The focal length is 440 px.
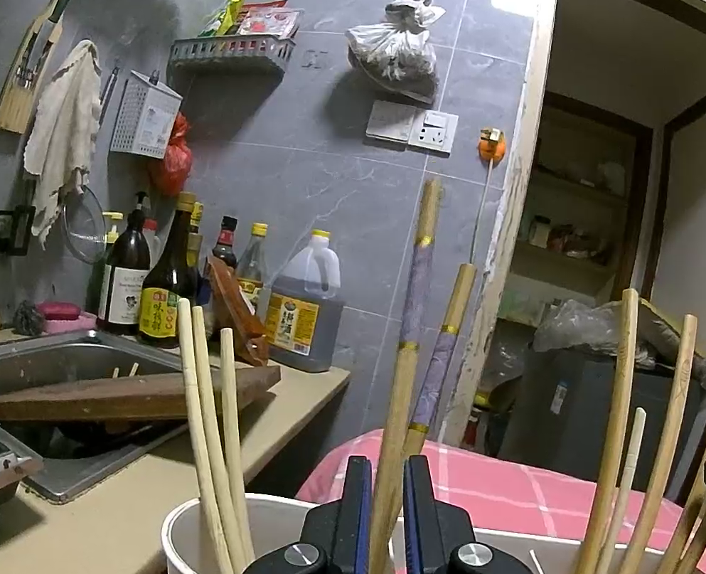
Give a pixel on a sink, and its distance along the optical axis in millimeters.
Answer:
(74,362), 608 millimeters

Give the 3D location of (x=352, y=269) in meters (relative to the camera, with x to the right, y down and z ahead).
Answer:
(-0.001, -0.033, 0.845)

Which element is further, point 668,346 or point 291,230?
point 668,346

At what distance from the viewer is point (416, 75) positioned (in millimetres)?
761

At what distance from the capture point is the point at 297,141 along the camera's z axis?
87.1 cm

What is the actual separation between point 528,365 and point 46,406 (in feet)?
5.038

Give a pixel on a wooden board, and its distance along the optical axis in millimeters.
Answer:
(124, 397), 334 millimeters

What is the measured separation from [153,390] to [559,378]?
120.0 cm

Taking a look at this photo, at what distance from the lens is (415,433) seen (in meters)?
0.141

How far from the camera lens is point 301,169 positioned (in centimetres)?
86.8

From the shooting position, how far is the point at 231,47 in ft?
2.591

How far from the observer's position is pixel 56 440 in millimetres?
334

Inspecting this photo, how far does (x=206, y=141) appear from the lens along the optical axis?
911 mm

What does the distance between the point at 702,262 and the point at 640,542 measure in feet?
5.430

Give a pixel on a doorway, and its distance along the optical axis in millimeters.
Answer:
[650, 220], 1743 millimeters

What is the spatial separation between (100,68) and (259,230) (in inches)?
18.22

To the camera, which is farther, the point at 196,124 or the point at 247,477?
the point at 196,124

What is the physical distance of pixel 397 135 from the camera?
82.8 centimetres

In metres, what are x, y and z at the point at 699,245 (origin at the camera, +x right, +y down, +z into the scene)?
(1.317, -0.223, 1.291)

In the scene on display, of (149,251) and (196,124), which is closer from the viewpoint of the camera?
(149,251)
